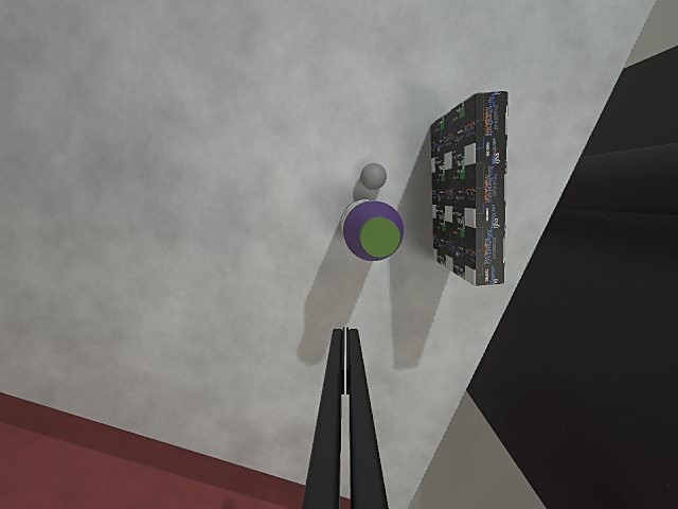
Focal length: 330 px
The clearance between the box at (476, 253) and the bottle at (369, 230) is 5.2 cm.
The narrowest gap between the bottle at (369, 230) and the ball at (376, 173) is 1.1 cm.
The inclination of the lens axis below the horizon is 79°.
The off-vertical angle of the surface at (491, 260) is 90°.
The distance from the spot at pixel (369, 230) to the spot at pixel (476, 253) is 9.4 cm.
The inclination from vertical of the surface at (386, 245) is 90°.
